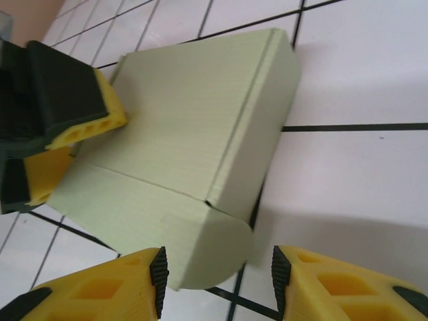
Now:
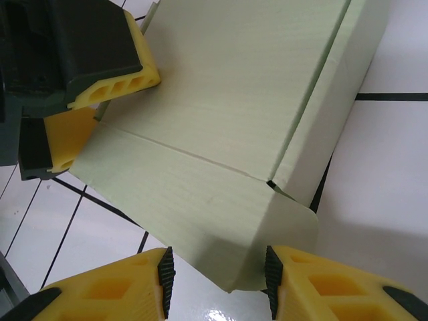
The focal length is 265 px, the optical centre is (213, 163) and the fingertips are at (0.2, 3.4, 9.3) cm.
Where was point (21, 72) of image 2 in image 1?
[7, 124]
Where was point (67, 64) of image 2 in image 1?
[47, 115]
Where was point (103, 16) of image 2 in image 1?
[77, 74]
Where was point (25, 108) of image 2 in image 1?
[9, 151]
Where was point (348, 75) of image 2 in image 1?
[269, 114]
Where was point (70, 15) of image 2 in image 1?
[50, 75]
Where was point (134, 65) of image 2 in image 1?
[101, 112]
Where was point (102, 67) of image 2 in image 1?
[76, 116]
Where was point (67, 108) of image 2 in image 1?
[44, 149]
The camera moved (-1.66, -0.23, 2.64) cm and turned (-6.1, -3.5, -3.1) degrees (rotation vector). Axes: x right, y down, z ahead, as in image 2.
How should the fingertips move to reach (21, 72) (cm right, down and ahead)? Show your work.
Same point in image 1: (7, 124)
Lens distortion: small
With the camera's turn undone = (7, 124) rotated by (6.1, 3.5, 3.1) degrees = (31, 86)
Disparity in y = 86 − 72 = 14 px
Pixels from centre = 86 − 163 = -77 px
Depth = (focal length × move down − pixels from centre × move ahead) / disparity = (265 × (-0.23) − (-77) × 2.64) / 14 = (-60.95 − (-203.28)) / 14 = 142.33 / 14 = 10.2 cm
Right of the camera = (x − centre x) × depth / focal length = (21 − 213) × 10.2 / 265 = -7.4 cm
Down from the camera = (y − centre y) × depth / focal length = (72 − 163) × 10.2 / 265 = -3.5 cm
Offset = (right, down, depth) − fingertips = (-7.4, -3.5, 10.2) − (0.2, 3.4, 9.3) = (-7.6, -6.9, 0.9) cm
Between the fingers? no
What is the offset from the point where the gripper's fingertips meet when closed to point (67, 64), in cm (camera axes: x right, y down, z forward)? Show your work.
Same point in image 1: (47, 115)
Lens distortion: small
With the camera's turn undone = (47, 115) rotated by (6.1, 3.5, 3.1) degrees = (68, 79)
Disparity in y = 79 − 64 = 15 px
Pixels from centre = 79 − 163 = -84 px
Depth = (focal length × move down − pixels from centre × move ahead) / disparity = (265 × (-0.23) − (-84) × 2.64) / 15 = (-60.95 − (-221.76)) / 15 = 160.81 / 15 = 10.7 cm
Right of the camera = (x − centre x) × depth / focal length = (67 − 213) × 10.7 / 265 = -5.9 cm
Down from the camera = (y − centre y) × depth / focal length = (64 − 163) × 10.7 / 265 = -4.0 cm
Offset = (right, down, depth) − fingertips = (-5.9, -4.0, 10.7) − (0.2, 3.4, 9.3) = (-6.1, -7.4, 1.4) cm
Between the fingers? no
